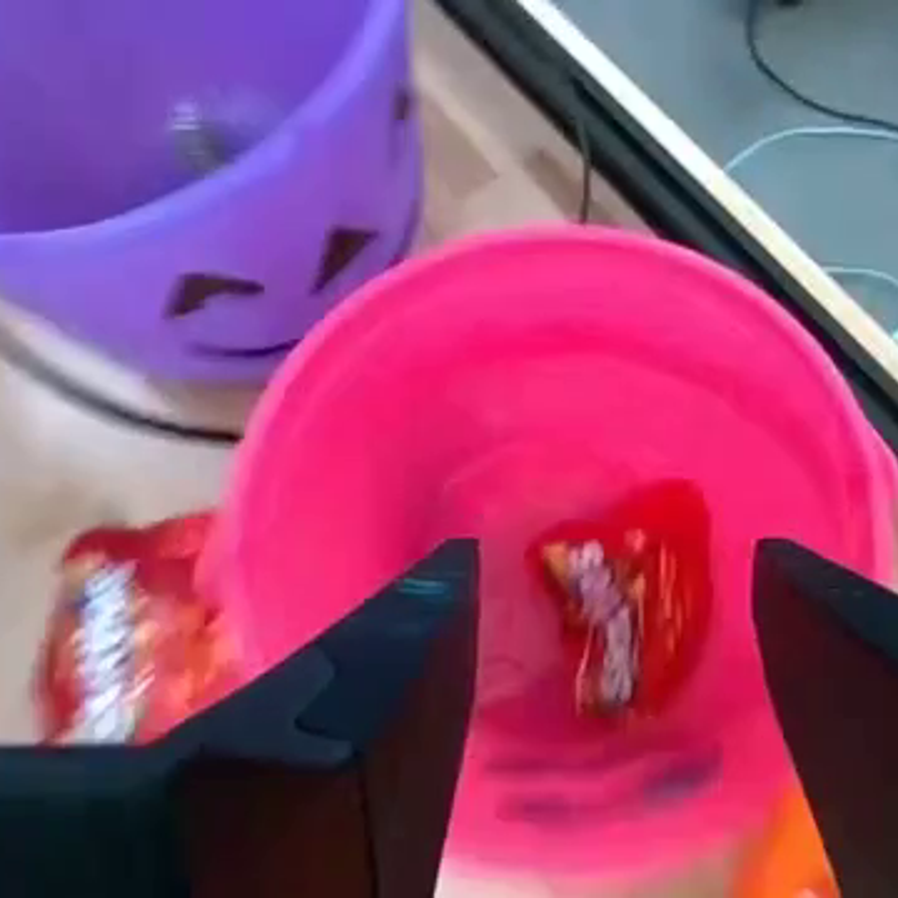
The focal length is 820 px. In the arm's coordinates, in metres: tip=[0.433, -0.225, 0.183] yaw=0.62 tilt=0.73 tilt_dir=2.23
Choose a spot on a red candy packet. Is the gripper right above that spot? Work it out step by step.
Red candy packet: pixel (614, 597)
Where the gripper would land: (613, 685)
Offset right in the picture ≈ 0.001 m
Offset up in the picture ≈ 0.027 m
Picture right, in the arm's axes = (cos(yaw), sin(yaw)) = (cos(0.62), sin(0.62)) = (0.814, 0.581)
Picture up, in the arm's axes = (-sin(yaw), cos(yaw)) = (-0.581, 0.814)
Move = offset right * picture right + offset up * picture up = 0.001 * (0.814, 0.581) + 0.027 * (-0.581, 0.814) = (-0.015, 0.023) m
Target = tip + move = (0.433, -0.225) + (-0.015, 0.023) = (0.418, -0.202) m
Distance to move = sqrt((-0.015)^2 + 0.023^2) = 0.027 m
Lined up (within 0.02 m)? 0.027 >= 0.02, so no
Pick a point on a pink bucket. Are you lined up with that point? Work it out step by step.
Pink bucket: pixel (542, 350)
Where the gripper would land: (613, 685)
Offset right in the picture ≈ -0.020 m
Offset up in the picture ≈ 0.092 m
Picture right, in the arm's axes = (cos(yaw), sin(yaw)) = (cos(0.62), sin(0.62)) = (0.814, 0.581)
Picture up, in the arm's axes = (-sin(yaw), cos(yaw)) = (-0.581, 0.814)
Move = offset right * picture right + offset up * picture up = -0.020 * (0.814, 0.581) + 0.092 * (-0.581, 0.814) = (-0.070, 0.063) m
Target = tip + move = (0.433, -0.225) + (-0.070, 0.063) = (0.363, -0.162) m
Distance to move = sqrt((-0.070)^2 + 0.063^2) = 0.094 m
Lined up (within 0.02 m)? 0.094 >= 0.02, so no
